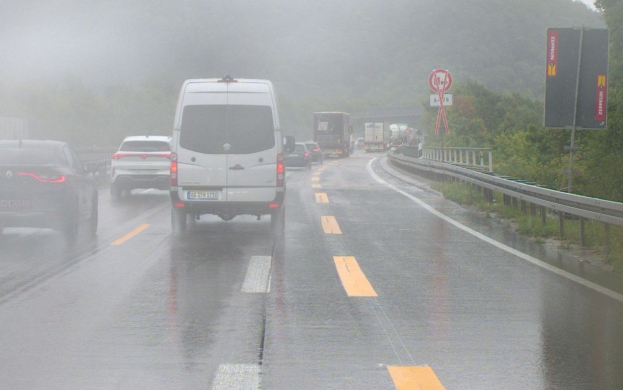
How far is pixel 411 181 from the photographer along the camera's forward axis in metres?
54.2

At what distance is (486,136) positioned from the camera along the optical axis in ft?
177

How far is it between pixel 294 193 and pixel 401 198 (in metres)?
25.4

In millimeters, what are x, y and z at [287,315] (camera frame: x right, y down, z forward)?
(-396, 1971, 28812)

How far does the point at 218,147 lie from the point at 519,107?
25.9 metres

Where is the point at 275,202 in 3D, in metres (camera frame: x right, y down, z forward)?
(-0.60, 0.12, 28.88)

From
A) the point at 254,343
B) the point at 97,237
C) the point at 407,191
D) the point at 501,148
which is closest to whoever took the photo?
the point at 97,237

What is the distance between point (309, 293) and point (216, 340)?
1716 millimetres

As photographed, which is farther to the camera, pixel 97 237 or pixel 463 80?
pixel 463 80

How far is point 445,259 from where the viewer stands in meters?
54.2

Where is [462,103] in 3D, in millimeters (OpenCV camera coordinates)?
(4674, -2814, 53961)

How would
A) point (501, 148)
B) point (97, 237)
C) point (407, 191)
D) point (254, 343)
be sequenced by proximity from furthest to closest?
point (407, 191) → point (501, 148) → point (254, 343) → point (97, 237)

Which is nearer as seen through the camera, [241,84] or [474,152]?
[241,84]

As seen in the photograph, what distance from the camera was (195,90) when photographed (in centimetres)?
2881

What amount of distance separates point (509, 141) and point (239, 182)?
26.2 m

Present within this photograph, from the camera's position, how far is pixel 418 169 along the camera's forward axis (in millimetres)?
54195

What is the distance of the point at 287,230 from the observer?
2879 centimetres

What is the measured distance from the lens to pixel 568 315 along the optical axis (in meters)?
53.6

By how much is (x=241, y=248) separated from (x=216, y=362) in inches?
75.4

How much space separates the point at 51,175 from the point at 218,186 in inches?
171

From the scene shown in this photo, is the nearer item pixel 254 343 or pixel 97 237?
pixel 97 237

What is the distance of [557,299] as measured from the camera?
53.6m

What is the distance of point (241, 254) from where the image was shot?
28.9 metres
